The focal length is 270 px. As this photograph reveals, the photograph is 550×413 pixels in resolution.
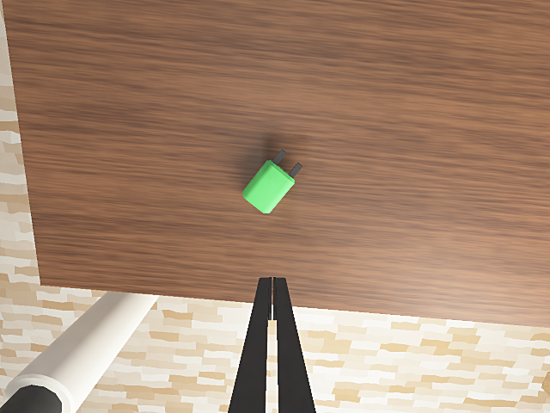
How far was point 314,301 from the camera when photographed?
13.15 inches

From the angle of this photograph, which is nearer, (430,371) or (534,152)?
(534,152)

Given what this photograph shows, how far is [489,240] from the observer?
1.031ft

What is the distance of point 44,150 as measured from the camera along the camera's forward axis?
0.287m

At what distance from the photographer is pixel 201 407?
1.526m

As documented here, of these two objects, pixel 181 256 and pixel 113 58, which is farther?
pixel 181 256

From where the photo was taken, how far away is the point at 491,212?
30.6cm

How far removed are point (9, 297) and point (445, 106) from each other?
192.4 cm

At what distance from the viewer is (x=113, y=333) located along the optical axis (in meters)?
0.446

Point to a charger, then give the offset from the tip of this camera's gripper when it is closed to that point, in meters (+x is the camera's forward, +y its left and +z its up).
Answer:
(270,184), offset (0.101, 0.003, 0.071)

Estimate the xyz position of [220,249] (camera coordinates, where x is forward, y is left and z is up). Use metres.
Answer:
(0.316, 0.064, -0.050)

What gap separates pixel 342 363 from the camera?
4.763 feet

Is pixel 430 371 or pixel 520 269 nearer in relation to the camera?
pixel 520 269

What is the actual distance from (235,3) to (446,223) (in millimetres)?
319

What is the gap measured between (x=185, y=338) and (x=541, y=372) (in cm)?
193.5

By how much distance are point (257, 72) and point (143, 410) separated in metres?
1.950

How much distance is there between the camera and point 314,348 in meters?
1.428

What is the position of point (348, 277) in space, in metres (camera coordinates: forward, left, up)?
(0.326, -0.089, -0.086)
